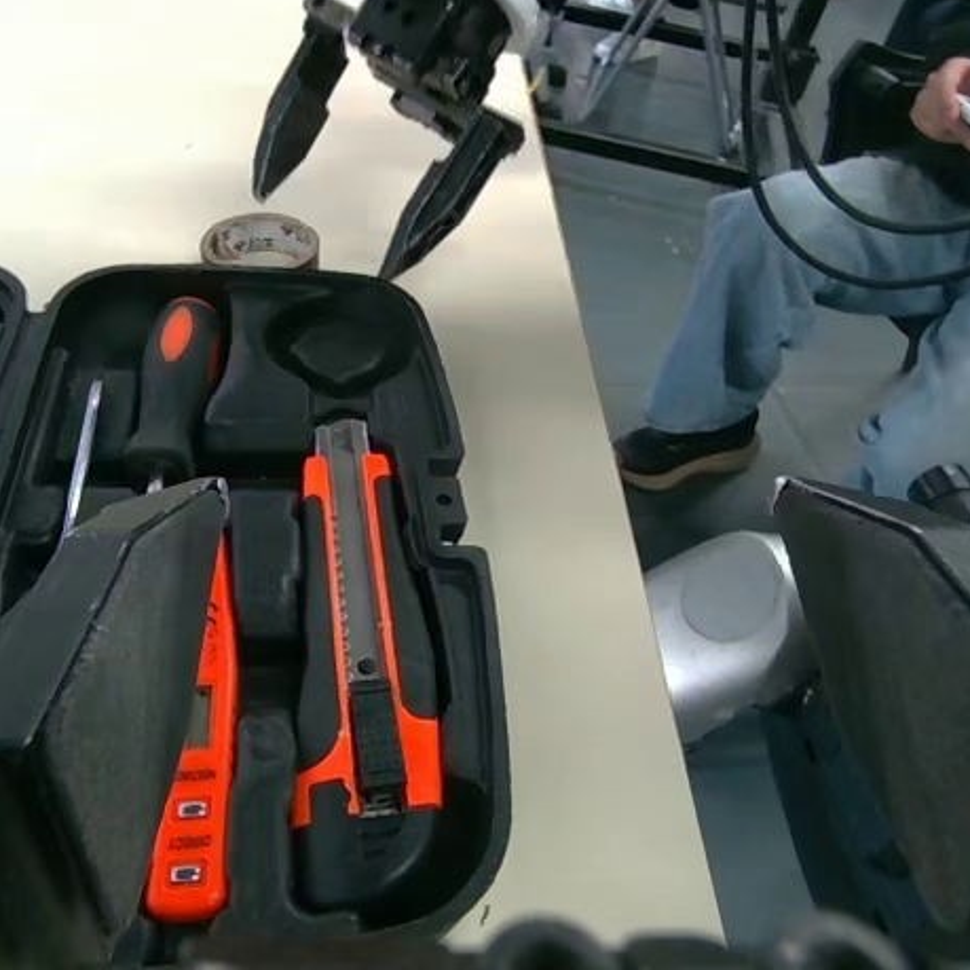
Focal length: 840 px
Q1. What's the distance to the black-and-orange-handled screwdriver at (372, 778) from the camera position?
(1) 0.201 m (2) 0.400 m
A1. (1) 0.201 m

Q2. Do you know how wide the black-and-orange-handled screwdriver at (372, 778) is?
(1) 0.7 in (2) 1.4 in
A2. (2) 1.4 in

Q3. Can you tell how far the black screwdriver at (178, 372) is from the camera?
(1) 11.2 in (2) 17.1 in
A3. (1) 11.2 in

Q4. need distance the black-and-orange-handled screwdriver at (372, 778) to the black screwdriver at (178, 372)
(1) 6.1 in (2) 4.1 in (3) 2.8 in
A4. (1) 6.1 in

